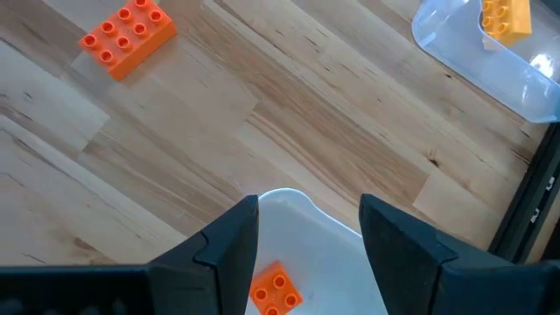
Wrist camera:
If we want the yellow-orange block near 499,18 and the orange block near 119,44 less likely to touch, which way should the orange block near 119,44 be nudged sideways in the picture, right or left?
left
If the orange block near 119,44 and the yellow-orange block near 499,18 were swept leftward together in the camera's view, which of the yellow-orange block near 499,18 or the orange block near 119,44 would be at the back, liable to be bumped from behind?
the yellow-orange block
